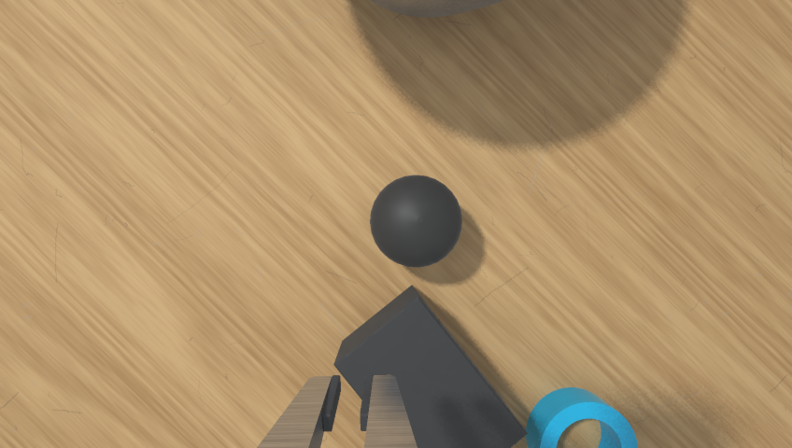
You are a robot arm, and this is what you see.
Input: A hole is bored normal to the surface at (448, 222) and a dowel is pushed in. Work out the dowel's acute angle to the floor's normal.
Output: 38 degrees
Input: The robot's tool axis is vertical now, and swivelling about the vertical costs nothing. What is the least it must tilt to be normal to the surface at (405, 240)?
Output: 30 degrees
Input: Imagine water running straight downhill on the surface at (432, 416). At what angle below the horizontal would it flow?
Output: 0 degrees
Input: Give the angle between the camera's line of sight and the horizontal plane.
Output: 88 degrees
